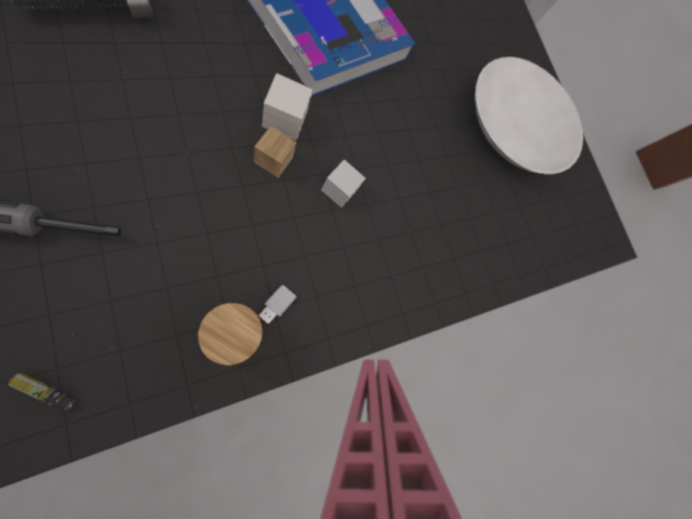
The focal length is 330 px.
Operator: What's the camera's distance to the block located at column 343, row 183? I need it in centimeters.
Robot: around 34 cm
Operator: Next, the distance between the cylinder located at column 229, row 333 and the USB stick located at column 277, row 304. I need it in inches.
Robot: around 3 in
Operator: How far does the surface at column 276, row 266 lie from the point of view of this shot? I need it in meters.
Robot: around 0.33 m
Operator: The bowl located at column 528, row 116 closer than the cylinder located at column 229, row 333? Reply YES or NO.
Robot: NO
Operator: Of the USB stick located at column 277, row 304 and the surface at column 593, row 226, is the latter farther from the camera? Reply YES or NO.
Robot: YES
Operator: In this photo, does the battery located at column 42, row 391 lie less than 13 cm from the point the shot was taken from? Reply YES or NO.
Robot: NO
